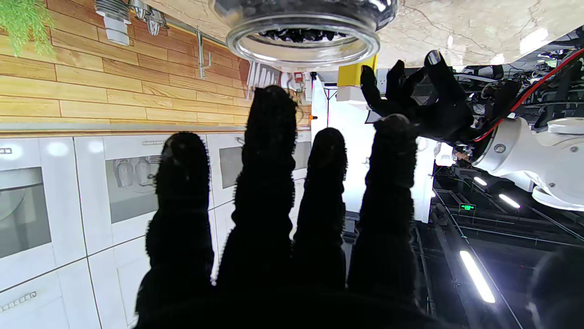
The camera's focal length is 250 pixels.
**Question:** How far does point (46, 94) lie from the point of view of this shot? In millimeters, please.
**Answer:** 387 mm.

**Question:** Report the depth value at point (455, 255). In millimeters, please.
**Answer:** It's about 3346 mm away.

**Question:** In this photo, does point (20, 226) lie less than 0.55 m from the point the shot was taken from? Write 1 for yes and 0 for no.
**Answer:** 1

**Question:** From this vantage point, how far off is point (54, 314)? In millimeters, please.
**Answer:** Depth: 397 mm.

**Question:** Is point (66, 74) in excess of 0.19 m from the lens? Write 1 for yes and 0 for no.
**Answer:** 1

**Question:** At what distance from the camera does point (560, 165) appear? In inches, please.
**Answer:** Looks like 10.6 in.

